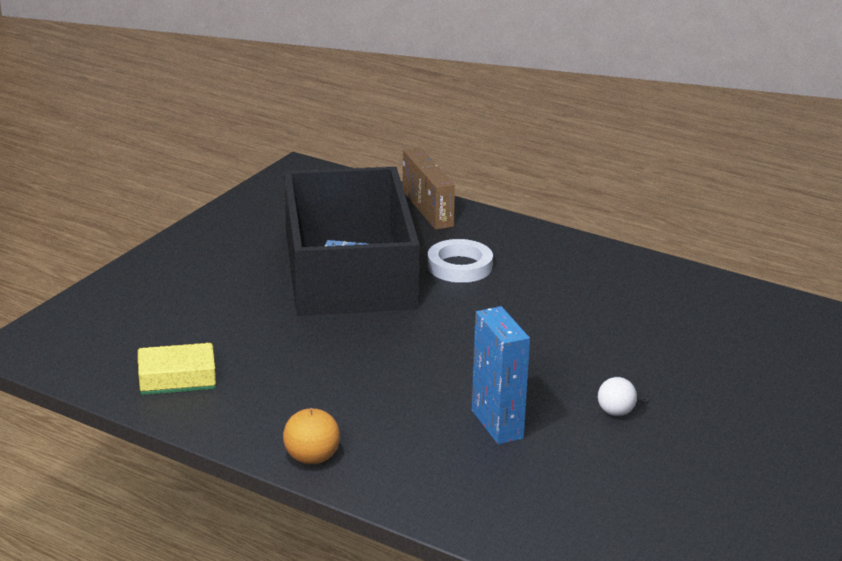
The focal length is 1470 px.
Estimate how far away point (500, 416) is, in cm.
207.3
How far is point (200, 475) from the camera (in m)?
3.54
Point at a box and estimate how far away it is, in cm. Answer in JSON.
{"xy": [428, 188], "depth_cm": 266.9}
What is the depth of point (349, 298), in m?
2.40
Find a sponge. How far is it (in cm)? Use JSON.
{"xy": [176, 368], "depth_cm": 218.4}
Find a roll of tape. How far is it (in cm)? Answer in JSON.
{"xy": [460, 270], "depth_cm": 249.3}
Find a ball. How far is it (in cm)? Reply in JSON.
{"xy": [617, 396], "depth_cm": 213.0}
